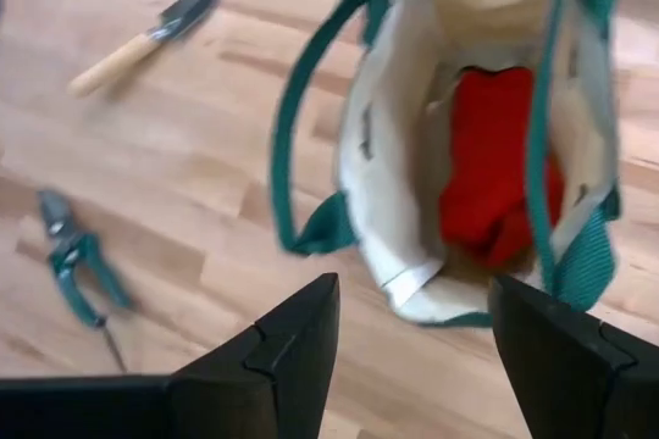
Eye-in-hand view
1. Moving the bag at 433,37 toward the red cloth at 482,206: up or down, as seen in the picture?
down
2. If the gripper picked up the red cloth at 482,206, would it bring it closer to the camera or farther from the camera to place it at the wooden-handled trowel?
farther
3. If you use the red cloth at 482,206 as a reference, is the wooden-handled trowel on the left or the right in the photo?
left
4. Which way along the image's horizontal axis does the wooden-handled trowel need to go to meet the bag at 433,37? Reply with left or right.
right
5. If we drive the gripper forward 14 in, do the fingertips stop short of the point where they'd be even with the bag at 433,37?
no
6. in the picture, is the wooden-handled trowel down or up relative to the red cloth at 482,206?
up
